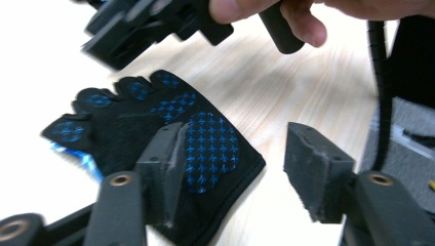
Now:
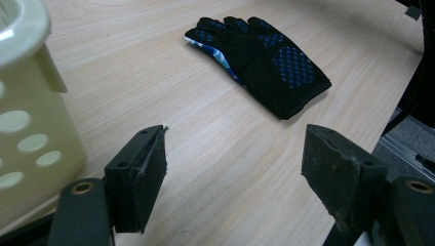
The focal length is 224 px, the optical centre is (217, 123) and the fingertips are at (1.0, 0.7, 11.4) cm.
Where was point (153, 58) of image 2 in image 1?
out of view
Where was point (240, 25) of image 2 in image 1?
[135, 90]
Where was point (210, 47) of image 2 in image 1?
[75, 152]
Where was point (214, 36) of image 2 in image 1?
[87, 127]
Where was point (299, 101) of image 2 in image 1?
[212, 218]
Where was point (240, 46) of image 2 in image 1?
[120, 141]
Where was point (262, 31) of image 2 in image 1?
[166, 92]
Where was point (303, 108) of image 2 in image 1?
[220, 225]
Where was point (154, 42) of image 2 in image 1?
out of view
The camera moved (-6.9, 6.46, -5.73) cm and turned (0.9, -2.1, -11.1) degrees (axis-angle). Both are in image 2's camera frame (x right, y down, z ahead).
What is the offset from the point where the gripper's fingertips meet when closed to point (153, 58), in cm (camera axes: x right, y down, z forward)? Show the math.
Same point in image 1: out of view, so can't triangulate
Depth by eye ≈ 17.6 cm
Right of the camera = (x - centre x) × depth / focal length = (153 - 217) × 17.6 / 224 = -5.0 cm
Down from the camera = (y - centre y) × depth / focal length = (58 - 123) × 17.6 / 224 = -5.1 cm
From the fingertips = (right, down, depth) - fingertips = (-5.0, -5.1, 17.6) - (1.0, 0.7, 11.4) = (-6.0, -5.8, 6.2) cm
Would the fingertips close on that exact spot? no
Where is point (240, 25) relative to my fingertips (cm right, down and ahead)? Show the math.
Same point in image 1: (135, 90)
Lens distortion: small
With the camera's turn undone = (135, 90) rotated by (-0.9, 2.1, 11.1) degrees = (152, 80)
Parallax in x = 152 - 240 = -88 px
Pixels from centre = 152 - 217 = -65 px
Depth = (focal length × move right - pixels from centre × move ahead) / parallax = (224 × (-6.9) - (-65) × (-5.73)) / (-88) = (-1545.6 - 372.45) / (-88) = -1918.05 / (-88) = 21.8 cm
Right of the camera = (x - centre x) × depth / focal length = (240 - 217) × 21.8 / 224 = 2.2 cm
Down from the camera = (y - centre y) × depth / focal length = (25 - 123) × 21.8 / 224 = -9.5 cm
From the fingertips = (right, down, depth) - fingertips = (2.2, -9.5, 21.8) - (1.0, 0.7, 11.4) = (1.2, -10.2, 10.4) cm
Would the fingertips close on that exact spot? no
